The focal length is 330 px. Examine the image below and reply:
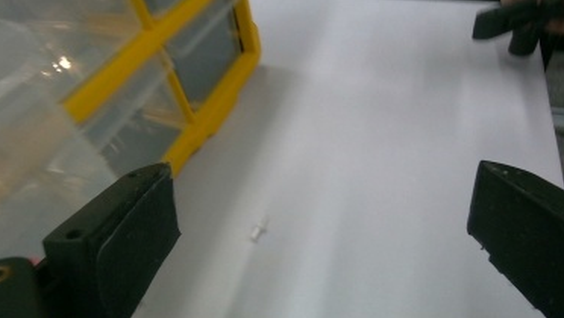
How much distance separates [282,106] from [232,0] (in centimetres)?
11.3

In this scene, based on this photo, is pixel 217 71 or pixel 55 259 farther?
pixel 217 71

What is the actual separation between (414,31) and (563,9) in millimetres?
202

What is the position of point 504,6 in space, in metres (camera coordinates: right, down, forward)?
(0.157, -0.108, 0.226)

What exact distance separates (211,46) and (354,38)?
0.637 feet

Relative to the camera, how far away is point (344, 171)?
0.285 meters

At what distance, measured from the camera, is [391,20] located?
43.2cm

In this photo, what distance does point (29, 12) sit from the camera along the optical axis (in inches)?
6.46

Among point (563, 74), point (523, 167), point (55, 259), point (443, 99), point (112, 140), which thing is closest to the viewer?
point (55, 259)

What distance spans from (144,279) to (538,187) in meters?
0.092

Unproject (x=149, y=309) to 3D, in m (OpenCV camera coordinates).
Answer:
(-0.090, 0.103, 0.225)

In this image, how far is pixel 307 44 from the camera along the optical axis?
1.367 feet

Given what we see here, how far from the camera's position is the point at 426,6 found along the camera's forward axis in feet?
1.466

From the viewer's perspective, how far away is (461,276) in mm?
220

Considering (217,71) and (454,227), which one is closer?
(454,227)

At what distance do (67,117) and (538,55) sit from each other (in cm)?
45.0

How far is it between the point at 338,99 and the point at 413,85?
0.082 meters

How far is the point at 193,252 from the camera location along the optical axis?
249 millimetres

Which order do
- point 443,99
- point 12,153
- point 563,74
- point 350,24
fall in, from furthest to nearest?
1. point 563,74
2. point 350,24
3. point 443,99
4. point 12,153

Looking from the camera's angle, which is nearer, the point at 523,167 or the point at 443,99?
the point at 523,167

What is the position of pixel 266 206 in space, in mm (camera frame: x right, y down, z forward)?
(-13, 39, 270)

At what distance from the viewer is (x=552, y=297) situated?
0.210 feet

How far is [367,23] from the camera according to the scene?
1.426ft
